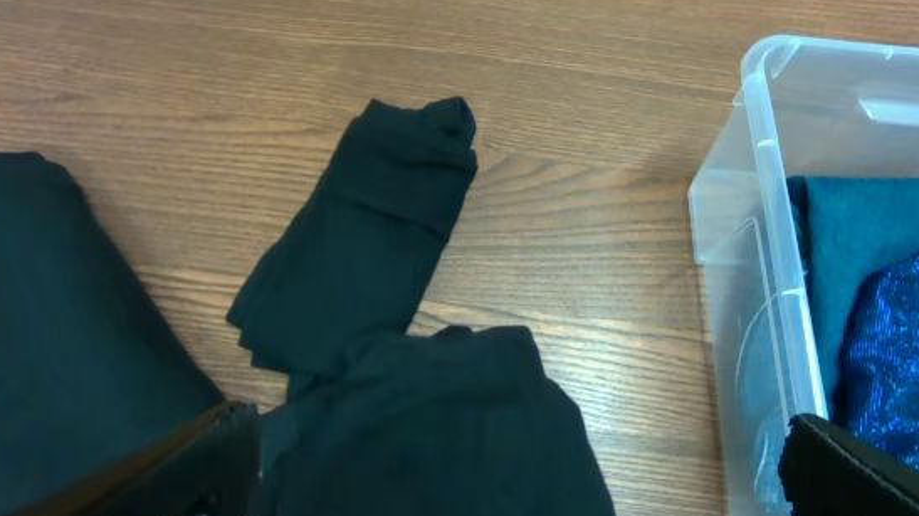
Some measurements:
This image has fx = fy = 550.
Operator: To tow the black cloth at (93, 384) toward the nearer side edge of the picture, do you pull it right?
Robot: no
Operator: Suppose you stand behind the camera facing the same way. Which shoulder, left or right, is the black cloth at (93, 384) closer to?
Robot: left
